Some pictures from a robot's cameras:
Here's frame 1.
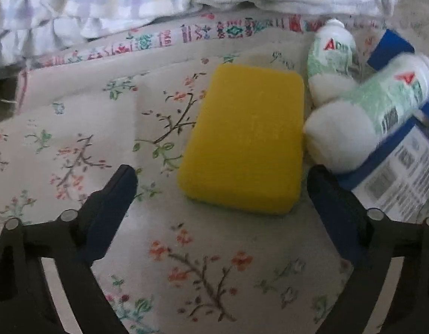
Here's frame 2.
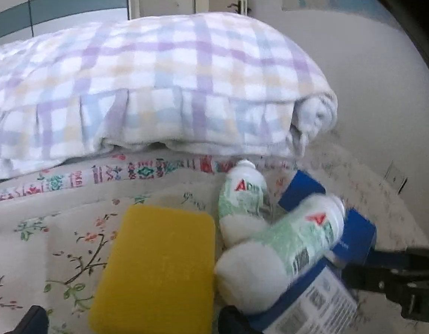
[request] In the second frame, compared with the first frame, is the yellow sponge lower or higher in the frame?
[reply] lower
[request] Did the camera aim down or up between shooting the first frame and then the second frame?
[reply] up
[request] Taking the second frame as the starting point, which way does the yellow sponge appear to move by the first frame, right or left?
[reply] right
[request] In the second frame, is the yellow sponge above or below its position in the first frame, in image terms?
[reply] below
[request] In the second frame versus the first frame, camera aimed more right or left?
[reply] right
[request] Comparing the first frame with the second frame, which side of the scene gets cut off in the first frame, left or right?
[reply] right
